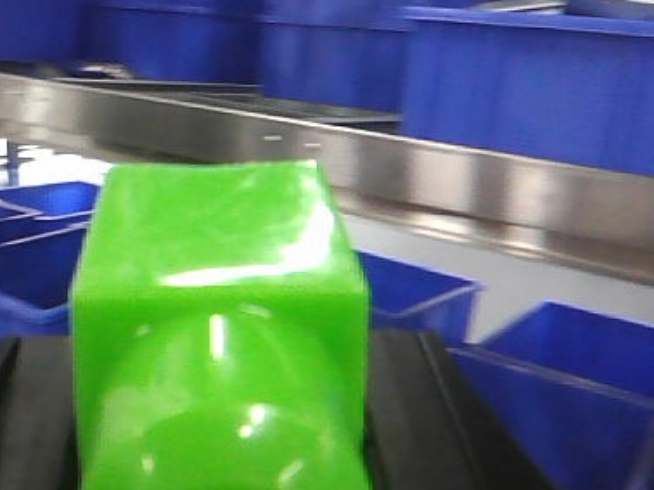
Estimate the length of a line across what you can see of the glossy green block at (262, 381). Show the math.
Real span: about 3.2 cm
Endpoints: (73, 386), (367, 379)
Apparent span = sqrt((367 - 73)^2 + (386 - 379)^2) = 294 px
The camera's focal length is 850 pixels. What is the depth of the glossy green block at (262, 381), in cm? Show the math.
Depth = focal length * real span / apparent span = 850 * 3.2 / 294 = 9.3 cm
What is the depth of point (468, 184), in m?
0.992
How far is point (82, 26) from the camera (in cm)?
178.2
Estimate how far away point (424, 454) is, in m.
0.091
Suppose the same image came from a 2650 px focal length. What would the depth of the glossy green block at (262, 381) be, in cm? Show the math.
Depth = focal length * real span / apparent span = 2650 * 3.2 / 294 = 28.8 cm
